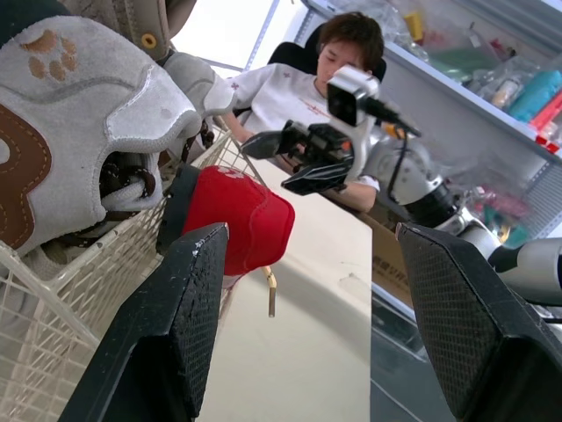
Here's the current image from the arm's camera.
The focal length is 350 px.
Ranking point <257, 380> and the person seen at <304, 88> by depth, the farther comes out as the person seen at <304, 88>.
Ranking point <349, 176> and point <227, 211> by depth, the farther comes out as point <349, 176>.
Ranking point <113, 211> and point <325, 292> by depth, the farther comes out as point <325, 292>.
Ranking point <218, 202> and point <534, 283> by depth, the farther comes out as point <534, 283>.
The Euclidean distance from point <218, 202> to the person seen at <304, 88> measures 112.0 cm.
In the real scene, point <349, 176> and point <227, 211> are separated by 20.7 cm, point to point.
